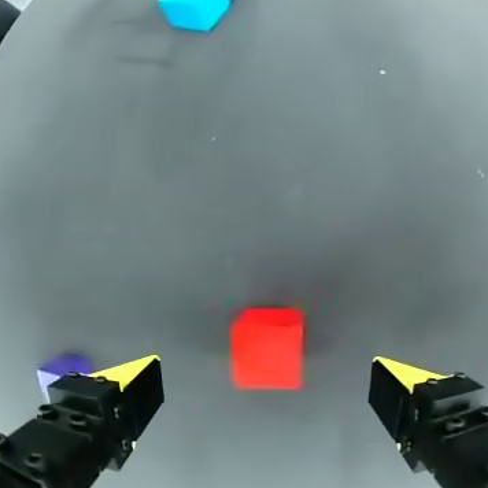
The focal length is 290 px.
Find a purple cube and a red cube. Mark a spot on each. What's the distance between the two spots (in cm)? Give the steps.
Purple cube: pixel (63, 365), depth ≈ 15.0 cm
Red cube: pixel (265, 335), depth ≈ 11.7 cm
Difference across the image ≈ 14.2 cm
Depth difference = 15.0 - 11.7 = 3.3 cm
Total distance = √(difference across the image² + depth difference²) = √(14.2² + 3.3²) = 14.6 cm
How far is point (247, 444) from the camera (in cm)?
15.3
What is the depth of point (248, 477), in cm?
15.5
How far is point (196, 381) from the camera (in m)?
0.15
